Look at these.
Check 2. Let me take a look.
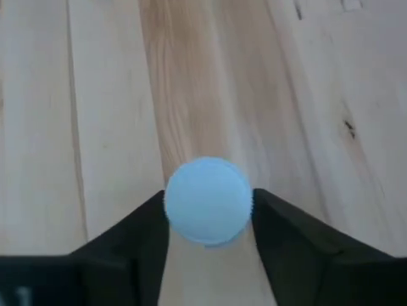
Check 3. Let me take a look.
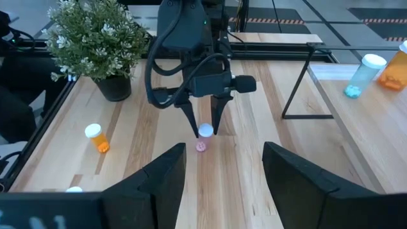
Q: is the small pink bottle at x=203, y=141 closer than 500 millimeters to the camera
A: yep
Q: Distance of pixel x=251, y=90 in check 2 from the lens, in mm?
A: roughly 155 millimeters
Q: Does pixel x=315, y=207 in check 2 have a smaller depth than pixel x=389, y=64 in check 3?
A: yep
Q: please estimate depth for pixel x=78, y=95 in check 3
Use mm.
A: roughly 518 millimeters
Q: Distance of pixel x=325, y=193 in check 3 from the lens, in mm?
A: roughly 58 millimeters
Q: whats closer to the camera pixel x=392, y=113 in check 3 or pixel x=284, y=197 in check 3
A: pixel x=284, y=197 in check 3
